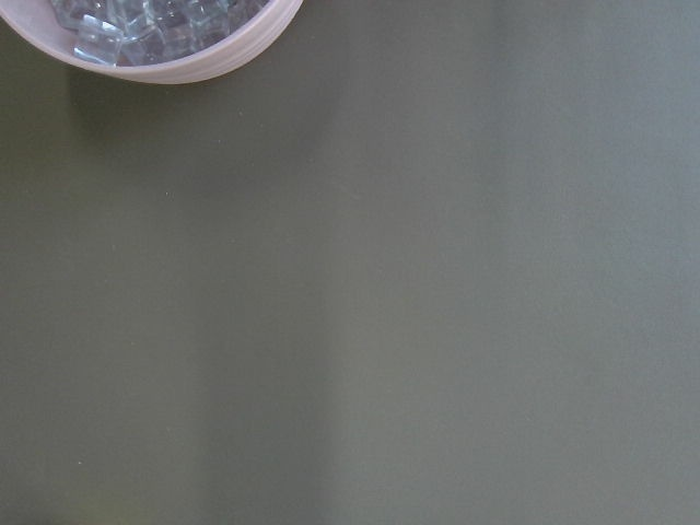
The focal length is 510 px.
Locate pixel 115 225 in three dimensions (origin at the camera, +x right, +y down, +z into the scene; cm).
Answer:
(-16.4, -2.4, 35.2)

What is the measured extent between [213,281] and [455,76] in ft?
0.696

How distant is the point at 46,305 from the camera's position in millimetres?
357

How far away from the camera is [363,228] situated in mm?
338

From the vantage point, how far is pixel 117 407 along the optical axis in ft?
1.162

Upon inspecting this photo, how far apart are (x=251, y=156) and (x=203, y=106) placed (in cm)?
4.8

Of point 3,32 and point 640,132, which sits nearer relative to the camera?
point 640,132

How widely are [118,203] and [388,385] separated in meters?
0.224

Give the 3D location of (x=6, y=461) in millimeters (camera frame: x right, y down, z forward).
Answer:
(-248, 144, 362)

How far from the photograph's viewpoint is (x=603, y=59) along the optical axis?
1.060ft

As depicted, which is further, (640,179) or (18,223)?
(18,223)

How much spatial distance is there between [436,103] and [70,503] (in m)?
0.378

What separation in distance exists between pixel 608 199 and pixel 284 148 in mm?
214

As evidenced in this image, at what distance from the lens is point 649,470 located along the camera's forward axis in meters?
0.324

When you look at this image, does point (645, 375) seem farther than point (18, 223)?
No

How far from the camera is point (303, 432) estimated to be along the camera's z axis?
13.52 inches

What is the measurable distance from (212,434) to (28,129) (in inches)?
9.87

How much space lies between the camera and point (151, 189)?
1.147ft

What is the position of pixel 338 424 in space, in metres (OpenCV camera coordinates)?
(-0.009, 0.111, 0.341)

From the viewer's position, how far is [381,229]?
13.26 inches

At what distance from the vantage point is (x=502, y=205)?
0.330m
